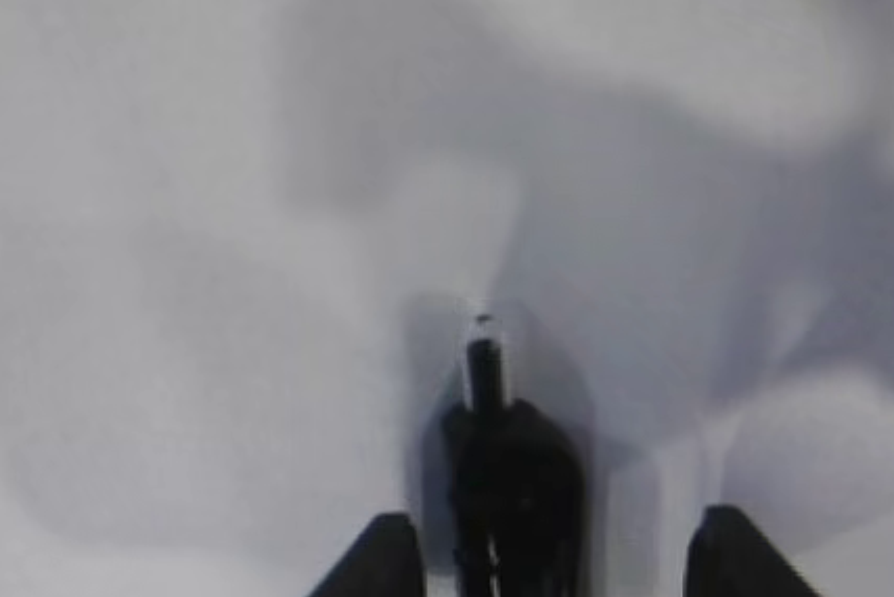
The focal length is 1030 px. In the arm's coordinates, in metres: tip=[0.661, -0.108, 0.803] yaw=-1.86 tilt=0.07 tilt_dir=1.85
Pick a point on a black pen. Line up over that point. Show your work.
Black pen: at (518, 480)
Where the gripper would land: (547, 541)
Error right in the image ≈ -0.003 m
Error up in the image ≈ 0.010 m
Image right, in the arm's axes = (cos(yaw), sin(yaw)) = (cos(-1.86), sin(-1.86)) = (-0.285, -0.958)
Image up, in the arm's axes = (-sin(yaw), cos(yaw)) = (0.958, -0.285)
Move = error right · image right + error up · image up = -0.003 · (-0.285, -0.958) + 0.010 · (0.958, -0.285) = (0.010, 0.000) m
Goal = tip + move = (0.661, -0.108) + (0.010, 0.000) = (0.671, -0.108) m
Distance to move = √(0.010² + 0.000²) = 0.010 m
Lined up to begin with (within 0.02 m)? 0.010 < 0.02, so yes
